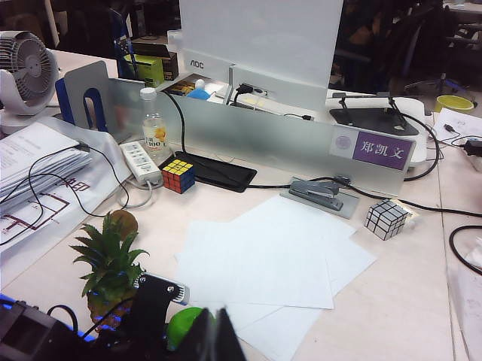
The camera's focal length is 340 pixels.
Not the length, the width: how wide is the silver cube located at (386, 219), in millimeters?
87mm.
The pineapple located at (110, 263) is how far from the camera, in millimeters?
455mm.
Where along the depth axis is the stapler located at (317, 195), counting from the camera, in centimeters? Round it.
85cm.
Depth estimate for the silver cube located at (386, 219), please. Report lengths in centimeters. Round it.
73cm.
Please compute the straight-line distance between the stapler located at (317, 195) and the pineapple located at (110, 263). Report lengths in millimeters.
542mm.
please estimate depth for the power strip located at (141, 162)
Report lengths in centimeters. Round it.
91cm.
